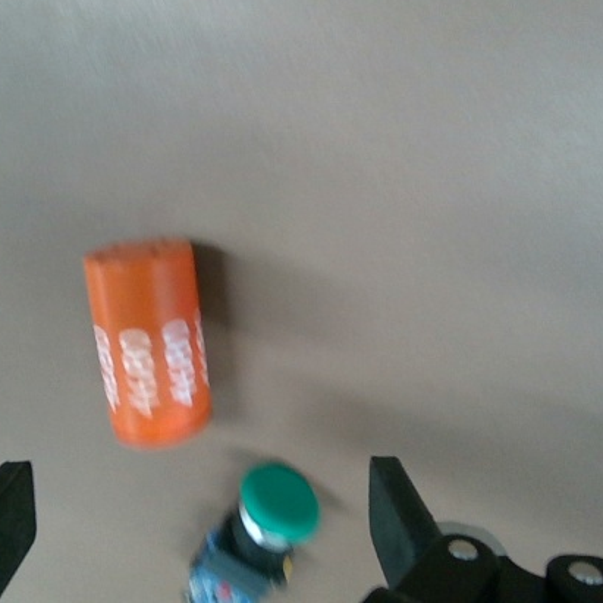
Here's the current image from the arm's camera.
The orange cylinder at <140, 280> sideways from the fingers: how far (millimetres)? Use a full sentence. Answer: Measured left/right from the fingertips, the orange cylinder at <140, 280> sits 29 millimetres left.
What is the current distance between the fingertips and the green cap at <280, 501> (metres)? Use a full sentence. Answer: From the fingertips, the distance to the green cap at <280, 501> comes to 0.11 metres.
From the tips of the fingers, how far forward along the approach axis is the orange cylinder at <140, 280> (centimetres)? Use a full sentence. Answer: Ignoring sideways offset, the orange cylinder at <140, 280> is ahead of the fingertips along the tool axis by 6 centimetres.
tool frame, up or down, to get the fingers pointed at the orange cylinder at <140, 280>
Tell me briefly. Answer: It's up in the gripper's frame.
